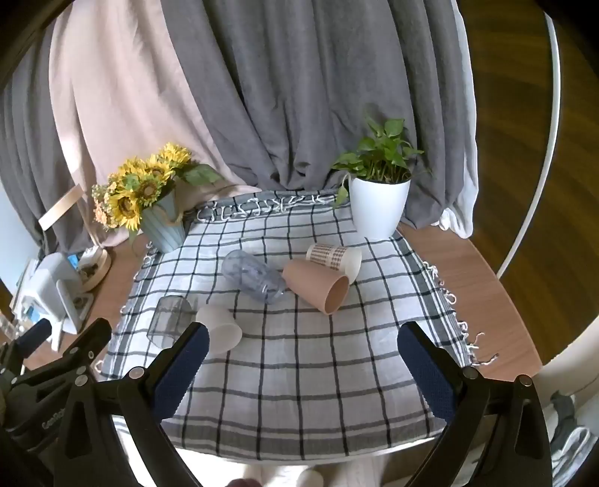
The point at column 264, row 186 lies at roughly 65.2cm from the camera.
The camera's distance to the point at column 321, row 449 comes out to 22.7cm.
From the viewpoint of this photo, the point at column 469, row 124 is 35.7cm away.
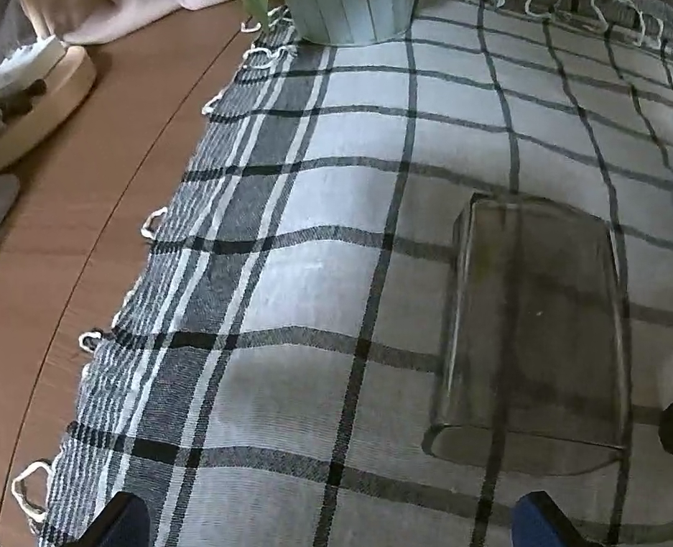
The point at column 628, row 109 lies at roughly 26.3cm from the camera.
The camera's distance to the point at column 454, row 479 comes out to 14.8cm.
From the viewpoint of this photo, the point at column 515, row 474 is 14.6cm away.
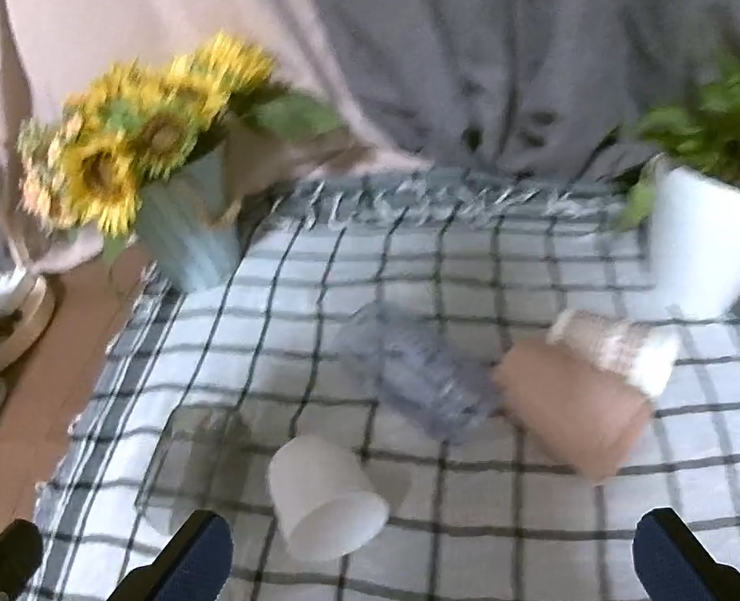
The point at column 109, row 42 lies at roughly 47.4cm from the camera.
The camera's distance to the point at column 65, row 421 comes out to 43.9cm.
From the viewpoint of this photo, the point at column 409, row 458 is 34.8cm away.
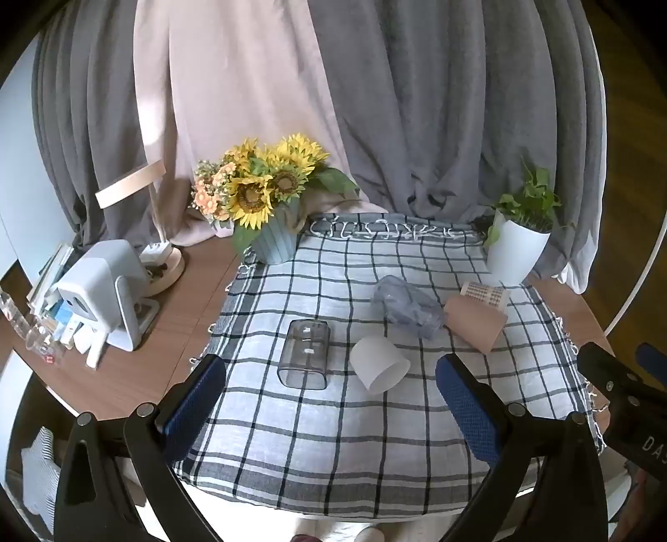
The point at column 463, row 272 lies at roughly 52.4cm from the camera.
The camera's distance to the point at column 347, row 340 comes out to 40.9cm.
From the viewpoint of this photo, the point at column 158, row 381 is 34.7cm away.
